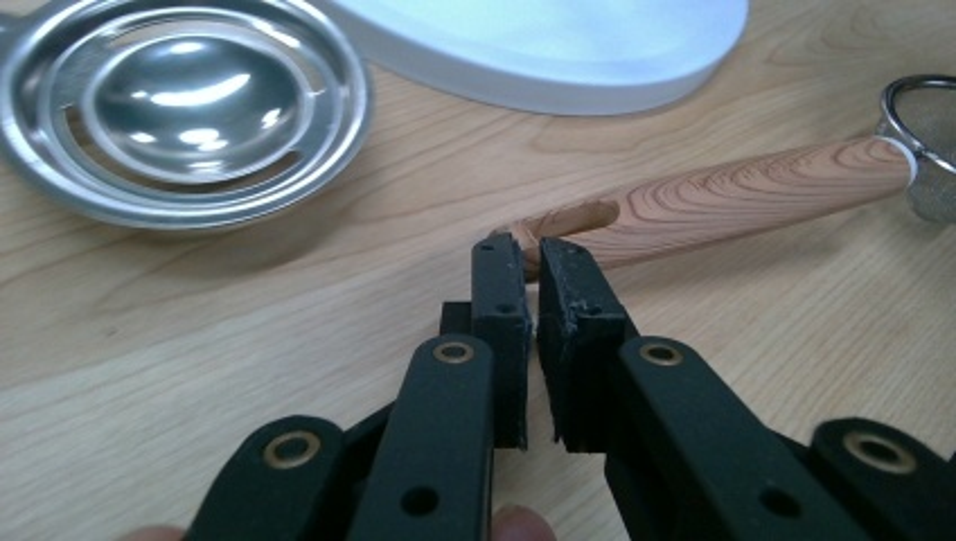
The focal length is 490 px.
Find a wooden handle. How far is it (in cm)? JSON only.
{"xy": [666, 217], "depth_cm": 10.9}
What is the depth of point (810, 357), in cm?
13.0
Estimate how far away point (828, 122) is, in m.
0.19
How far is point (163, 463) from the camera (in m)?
0.08
